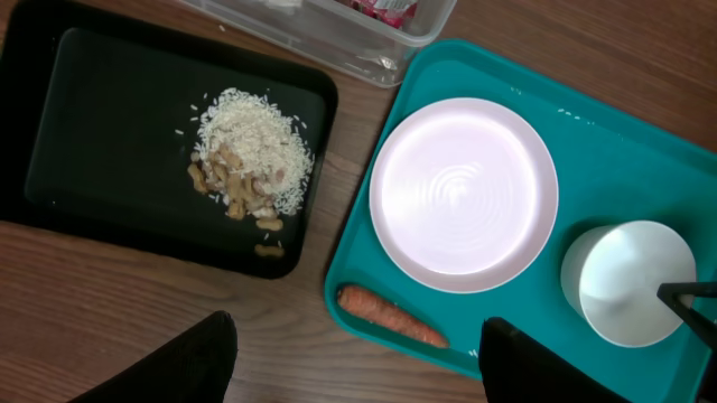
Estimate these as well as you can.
(1) With pixel x increasing to the right, is the black tray at (105,74)'s x-coordinate minus the image centre's x positive or negative?
Solution: negative
(2) Would the black tray at (105,74) get closer to the centre if the camera's view shifted right?
Solution: no
